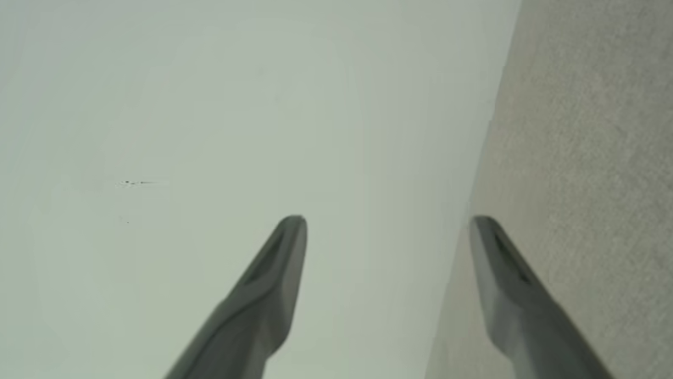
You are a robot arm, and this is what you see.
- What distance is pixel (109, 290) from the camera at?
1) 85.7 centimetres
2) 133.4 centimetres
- 1)
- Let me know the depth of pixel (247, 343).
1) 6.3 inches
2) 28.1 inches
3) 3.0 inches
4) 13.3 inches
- 3)
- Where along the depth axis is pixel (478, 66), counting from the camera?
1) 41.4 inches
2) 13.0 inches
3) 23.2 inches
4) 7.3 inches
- 3)
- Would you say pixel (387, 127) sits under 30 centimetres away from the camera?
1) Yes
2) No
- 2)
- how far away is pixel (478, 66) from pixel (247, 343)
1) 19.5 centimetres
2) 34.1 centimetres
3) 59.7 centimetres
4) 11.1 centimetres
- 3)
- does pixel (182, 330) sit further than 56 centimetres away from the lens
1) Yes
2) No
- 1)
